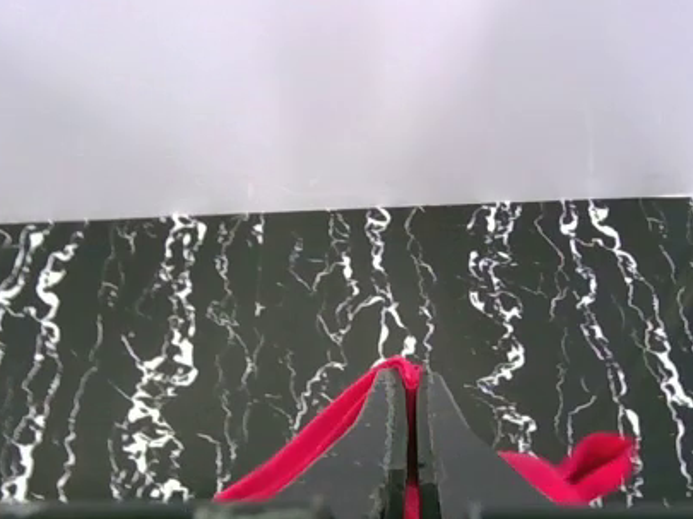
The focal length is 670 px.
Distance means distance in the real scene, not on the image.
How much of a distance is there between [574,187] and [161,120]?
448 mm

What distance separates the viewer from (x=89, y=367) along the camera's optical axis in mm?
667

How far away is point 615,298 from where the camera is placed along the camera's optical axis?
2.235 feet

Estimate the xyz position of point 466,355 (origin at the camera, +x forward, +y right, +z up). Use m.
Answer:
(0.651, 0.118, -0.095)

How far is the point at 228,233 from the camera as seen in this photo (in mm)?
762

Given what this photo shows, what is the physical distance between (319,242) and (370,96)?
17.5 cm

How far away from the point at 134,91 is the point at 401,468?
0.61 metres

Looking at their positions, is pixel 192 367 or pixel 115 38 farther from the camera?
pixel 192 367

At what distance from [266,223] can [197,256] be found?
0.271ft

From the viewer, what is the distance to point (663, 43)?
604 millimetres

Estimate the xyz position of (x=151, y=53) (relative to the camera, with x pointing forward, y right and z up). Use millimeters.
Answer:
(613, -168, 177)

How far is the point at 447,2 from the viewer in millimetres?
573

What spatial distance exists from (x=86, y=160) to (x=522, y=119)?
1.454 feet

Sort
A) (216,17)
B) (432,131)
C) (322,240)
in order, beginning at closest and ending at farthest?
(216,17) → (432,131) → (322,240)

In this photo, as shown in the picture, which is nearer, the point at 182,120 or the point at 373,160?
the point at 182,120

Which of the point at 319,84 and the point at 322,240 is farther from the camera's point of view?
the point at 322,240

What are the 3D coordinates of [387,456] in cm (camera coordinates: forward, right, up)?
(9.5, 0.6, -2.8)

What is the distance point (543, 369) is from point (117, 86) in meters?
0.48

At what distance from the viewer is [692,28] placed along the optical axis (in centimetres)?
59.0

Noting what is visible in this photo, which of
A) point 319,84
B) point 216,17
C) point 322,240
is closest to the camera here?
point 216,17

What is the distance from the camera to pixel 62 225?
78.0cm

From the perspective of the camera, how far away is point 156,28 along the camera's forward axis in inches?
23.34

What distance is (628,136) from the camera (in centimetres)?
69.3
